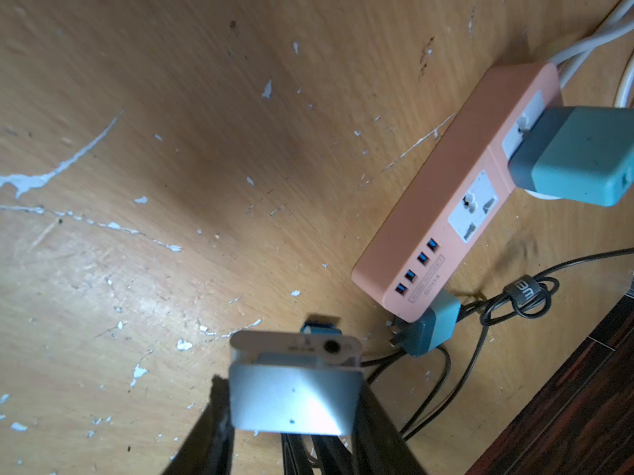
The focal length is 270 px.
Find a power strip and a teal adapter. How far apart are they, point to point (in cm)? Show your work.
Power strip: pixel (462, 185), depth ~ 15.2 cm
Teal adapter: pixel (586, 151), depth ~ 13.7 cm
Difference across the image ~ 5.6 cm
Depth difference = 15.2 - 13.7 = 1.5 cm
Straight-line distance = sqrt(difference across the image**2 + depth difference**2) = sqrt(5.6**2 + 1.5**2) = 5.8 cm
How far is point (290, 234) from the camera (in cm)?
15.2
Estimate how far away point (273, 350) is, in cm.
8.0
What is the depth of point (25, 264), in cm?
10.6
